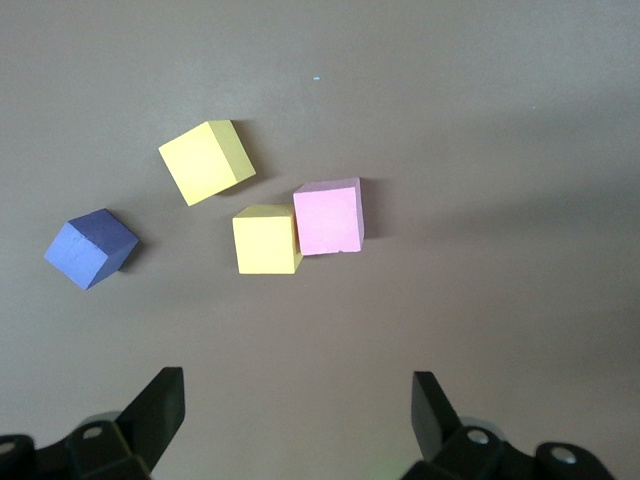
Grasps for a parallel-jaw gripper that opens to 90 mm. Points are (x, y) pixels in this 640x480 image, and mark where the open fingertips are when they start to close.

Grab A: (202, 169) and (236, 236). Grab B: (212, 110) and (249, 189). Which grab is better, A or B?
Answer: B

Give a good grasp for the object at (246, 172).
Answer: [[190, 124], [224, 199]]

